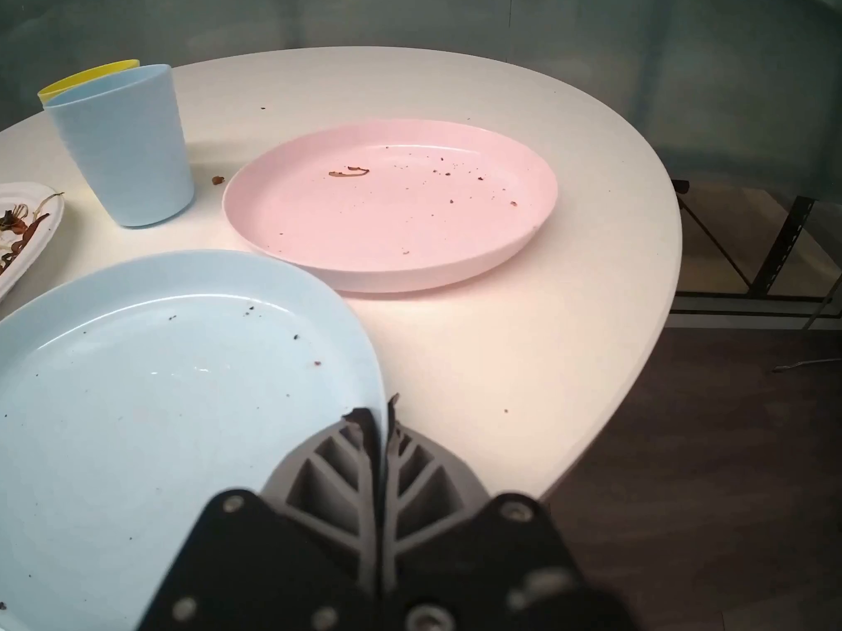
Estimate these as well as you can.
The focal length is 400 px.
Along the camera's viewing axis, the light-blue cup is 193 millimeters out.
The light-blue cup is roughly 63 millimeters across.
distance from the light-blue cup located at (118, 121) to the light-blue plate located at (63, 458) is roughly 167 millimeters
